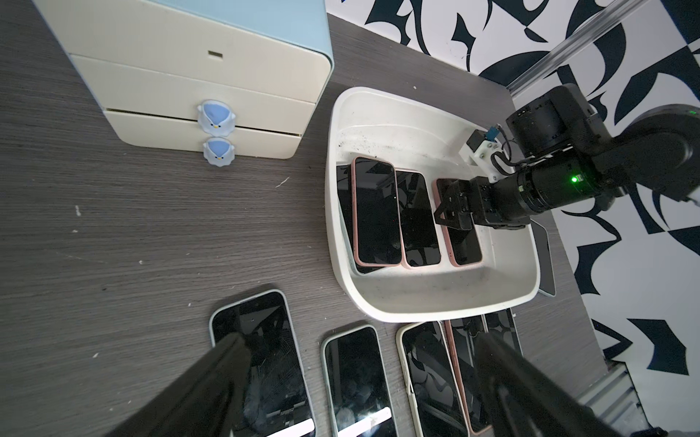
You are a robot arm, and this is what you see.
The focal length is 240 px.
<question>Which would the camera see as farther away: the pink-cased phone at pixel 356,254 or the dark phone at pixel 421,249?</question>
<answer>The dark phone</answer>
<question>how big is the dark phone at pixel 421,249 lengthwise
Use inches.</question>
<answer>5.7 inches</answer>
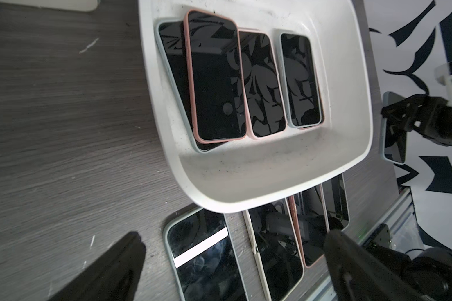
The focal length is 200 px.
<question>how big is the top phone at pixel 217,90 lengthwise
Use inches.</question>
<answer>5.8 inches</answer>
